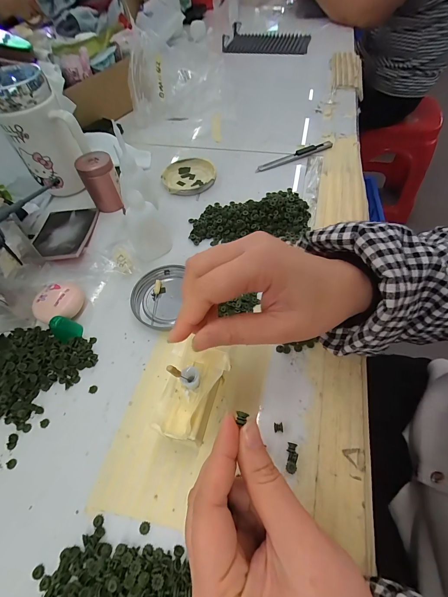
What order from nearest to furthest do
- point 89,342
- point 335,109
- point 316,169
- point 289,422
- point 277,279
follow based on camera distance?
point 277,279 → point 289,422 → point 89,342 → point 316,169 → point 335,109

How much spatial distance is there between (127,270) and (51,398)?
146 mm

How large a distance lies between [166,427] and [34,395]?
0.459 feet

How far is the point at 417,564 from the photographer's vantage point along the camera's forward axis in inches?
10.58

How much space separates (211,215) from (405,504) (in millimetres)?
390

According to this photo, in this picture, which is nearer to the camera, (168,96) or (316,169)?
(316,169)

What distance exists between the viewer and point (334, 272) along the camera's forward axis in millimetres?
182

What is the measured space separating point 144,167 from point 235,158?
0.150 m

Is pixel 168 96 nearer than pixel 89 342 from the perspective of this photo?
No

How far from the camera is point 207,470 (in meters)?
0.141

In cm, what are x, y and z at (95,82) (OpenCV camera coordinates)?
(-24.1, -40.5, 52.8)

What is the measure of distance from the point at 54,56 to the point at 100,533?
0.617 metres

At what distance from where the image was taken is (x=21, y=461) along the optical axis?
228 mm

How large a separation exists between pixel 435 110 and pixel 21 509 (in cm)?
149.6

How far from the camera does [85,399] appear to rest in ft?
0.825

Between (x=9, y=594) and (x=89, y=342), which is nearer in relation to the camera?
(x=9, y=594)

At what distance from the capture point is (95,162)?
1.152 feet

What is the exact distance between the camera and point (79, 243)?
34.5cm

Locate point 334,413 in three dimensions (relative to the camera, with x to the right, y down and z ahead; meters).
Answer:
(0.091, 0.095, 0.233)

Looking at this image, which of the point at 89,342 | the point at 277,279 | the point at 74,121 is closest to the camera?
the point at 277,279

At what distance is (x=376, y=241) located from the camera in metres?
0.186

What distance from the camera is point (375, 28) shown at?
791 millimetres

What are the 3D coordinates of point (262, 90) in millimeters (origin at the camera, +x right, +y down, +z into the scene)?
(120, -651, 881)
